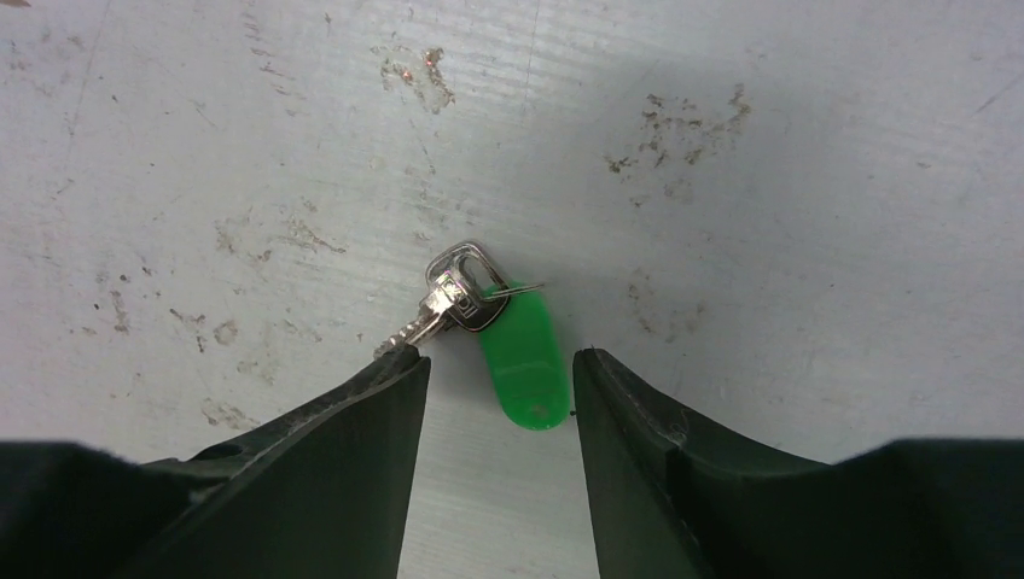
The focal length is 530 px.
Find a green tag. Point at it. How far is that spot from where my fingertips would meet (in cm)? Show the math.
Where the fingertips would meet: pixel (497, 352), depth: about 14.9 cm
Green tag: pixel (517, 338), depth: about 15.5 cm
Ahead = object depth - fingertip depth = 15.5 - 14.9 = 0.6 cm
Right of the fingertips: about 0.6 cm
Down from the fingertips: about -0.3 cm
Total distance = sqrt(ahead^2 + right^2 + down^2) = sqrt(0.6^2 + 0.6^2 + (-0.3)^2) = 0.9 cm
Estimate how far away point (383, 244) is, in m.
0.156
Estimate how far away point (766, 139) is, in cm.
13.4
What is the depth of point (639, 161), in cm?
14.0
